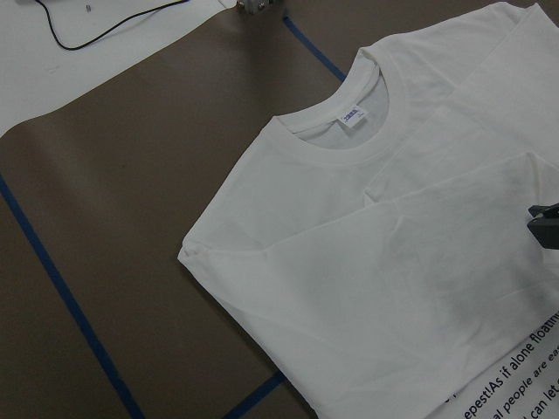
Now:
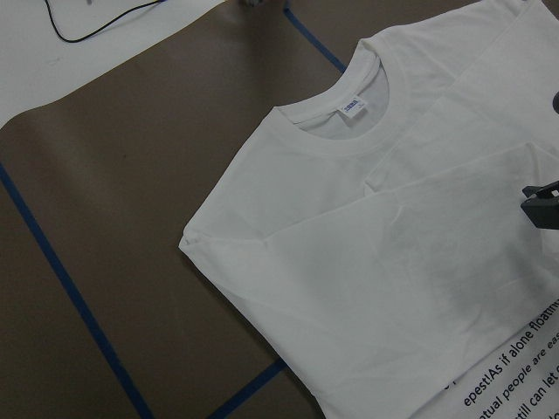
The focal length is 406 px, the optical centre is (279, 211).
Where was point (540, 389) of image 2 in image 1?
[541, 402]
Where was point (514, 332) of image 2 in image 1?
[515, 344]
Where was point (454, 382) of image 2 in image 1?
[455, 395]
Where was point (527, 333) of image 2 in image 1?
[528, 346]
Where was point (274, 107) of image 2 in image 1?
[274, 117]
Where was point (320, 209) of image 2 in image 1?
[320, 219]
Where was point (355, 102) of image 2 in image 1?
[355, 111]
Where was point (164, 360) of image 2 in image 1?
[163, 373]
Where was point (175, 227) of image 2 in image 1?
[175, 237]
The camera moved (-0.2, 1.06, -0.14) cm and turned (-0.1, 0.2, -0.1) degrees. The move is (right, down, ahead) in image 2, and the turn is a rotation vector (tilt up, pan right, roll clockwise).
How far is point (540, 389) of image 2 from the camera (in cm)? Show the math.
In image 1: (541, 402)
Lens distortion: small
Corrected for the turn = (541, 402) rotated by (0.1, -0.2, 0.1) degrees = (538, 401)
Shift in y = 401 - 389 = 12 px
Pixels from centre = 401 - 211 = 190 px
Depth = (focal length · move down - pixels from centre · move ahead) / shift = (406 · 1.06 - 190 · (-0.14)) / 12 = (430.36 - (-26.6)) / 12 = 456.96 / 12 = 38.1 cm
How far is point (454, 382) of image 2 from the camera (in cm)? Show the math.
In image 1: (455, 395)
Lens distortion: small
Corrected for the turn = (455, 395) rotated by (0.1, -0.2, 0.1) degrees = (453, 394)
Shift in y = 394 - 382 = 12 px
Pixels from centre = 394 - 211 = 183 px
Depth = (focal length · move down - pixels from centre · move ahead) / shift = (406 · 1.06 - 183 · (-0.14)) / 12 = (430.36 - (-25.62)) / 12 = 455.98 / 12 = 38.0 cm
